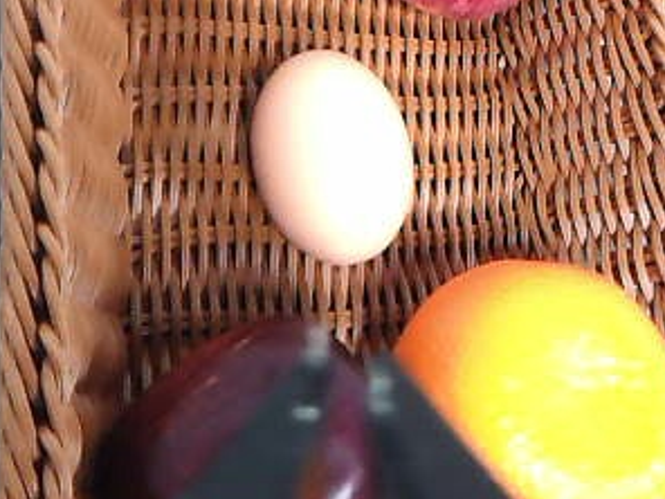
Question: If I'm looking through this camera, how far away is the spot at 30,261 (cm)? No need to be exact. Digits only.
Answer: 22

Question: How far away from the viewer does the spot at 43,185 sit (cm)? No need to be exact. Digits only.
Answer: 22

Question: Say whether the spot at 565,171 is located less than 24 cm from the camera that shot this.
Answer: No

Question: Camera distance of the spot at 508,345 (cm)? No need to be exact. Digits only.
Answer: 25

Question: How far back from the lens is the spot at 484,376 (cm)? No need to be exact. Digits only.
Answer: 25

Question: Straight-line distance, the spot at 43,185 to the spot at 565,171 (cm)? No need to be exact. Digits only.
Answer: 17

